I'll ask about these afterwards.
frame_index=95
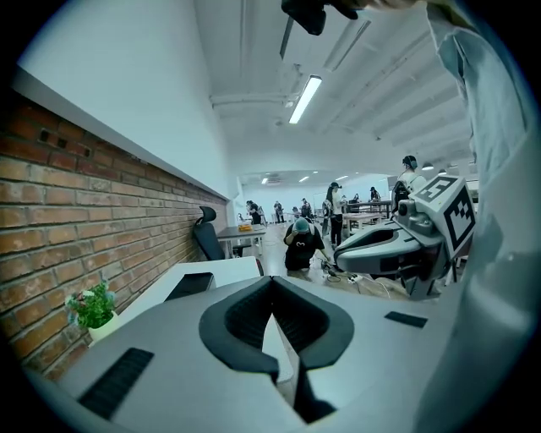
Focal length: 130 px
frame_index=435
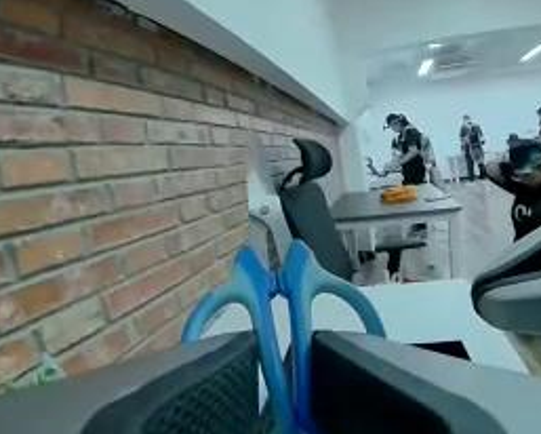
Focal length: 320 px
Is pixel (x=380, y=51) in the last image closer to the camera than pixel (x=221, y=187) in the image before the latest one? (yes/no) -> no
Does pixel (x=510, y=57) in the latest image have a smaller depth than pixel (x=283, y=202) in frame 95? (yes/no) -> yes
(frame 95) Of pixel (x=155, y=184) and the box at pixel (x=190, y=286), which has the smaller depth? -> the box at pixel (x=190, y=286)
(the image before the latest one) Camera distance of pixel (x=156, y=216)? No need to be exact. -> approximately 0.7 m
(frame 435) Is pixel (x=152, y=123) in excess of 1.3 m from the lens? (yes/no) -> no
